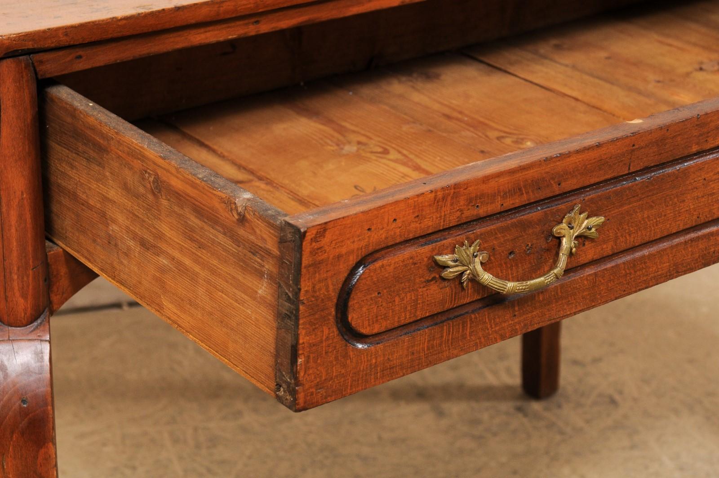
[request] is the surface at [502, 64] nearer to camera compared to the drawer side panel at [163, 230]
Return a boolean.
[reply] False
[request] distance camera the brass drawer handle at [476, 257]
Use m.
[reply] About 1.258 m.
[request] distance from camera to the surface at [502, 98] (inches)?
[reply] Roughly 64.7 in from the viewpoint.
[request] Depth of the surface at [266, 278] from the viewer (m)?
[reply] Maybe 1.189 m.
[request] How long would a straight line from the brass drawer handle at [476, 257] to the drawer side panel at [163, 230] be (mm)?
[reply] About 241 mm.
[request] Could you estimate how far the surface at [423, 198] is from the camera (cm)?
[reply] It's 120.6 cm away.
